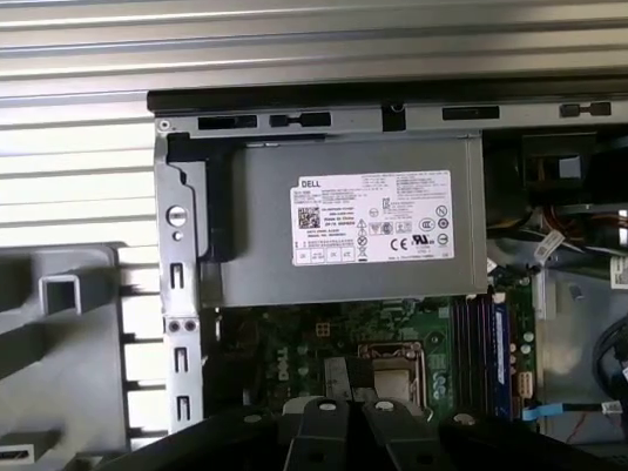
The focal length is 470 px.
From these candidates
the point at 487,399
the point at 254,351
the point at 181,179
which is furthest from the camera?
the point at 487,399

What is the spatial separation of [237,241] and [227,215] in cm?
1.4

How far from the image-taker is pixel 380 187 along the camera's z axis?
8.81 inches

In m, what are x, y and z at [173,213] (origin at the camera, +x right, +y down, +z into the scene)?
(-0.063, -0.010, 0.208)

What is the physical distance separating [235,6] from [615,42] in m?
0.310

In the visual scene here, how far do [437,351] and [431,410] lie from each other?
48mm

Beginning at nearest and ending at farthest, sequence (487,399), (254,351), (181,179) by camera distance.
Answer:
(181,179) → (254,351) → (487,399)

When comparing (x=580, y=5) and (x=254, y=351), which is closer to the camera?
(x=254, y=351)

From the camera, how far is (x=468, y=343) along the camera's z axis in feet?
1.196

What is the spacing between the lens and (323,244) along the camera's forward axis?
0.734 feet

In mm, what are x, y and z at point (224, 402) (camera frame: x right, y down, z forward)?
(-44, 82, 228)

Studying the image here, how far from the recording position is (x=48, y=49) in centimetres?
36.9

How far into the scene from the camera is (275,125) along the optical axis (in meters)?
0.211

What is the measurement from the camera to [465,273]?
226 millimetres

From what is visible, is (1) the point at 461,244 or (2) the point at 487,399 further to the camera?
(2) the point at 487,399

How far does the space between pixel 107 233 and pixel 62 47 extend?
0.506 ft

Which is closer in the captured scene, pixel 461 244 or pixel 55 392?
pixel 461 244

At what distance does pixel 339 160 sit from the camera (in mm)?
223

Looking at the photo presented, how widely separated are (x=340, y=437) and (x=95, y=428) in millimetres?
349

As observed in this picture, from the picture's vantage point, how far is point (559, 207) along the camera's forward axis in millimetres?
328

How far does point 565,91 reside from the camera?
0.215 m

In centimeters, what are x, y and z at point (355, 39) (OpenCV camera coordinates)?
(3.3, -15.8, 37.1)

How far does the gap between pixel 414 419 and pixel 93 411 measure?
0.347m
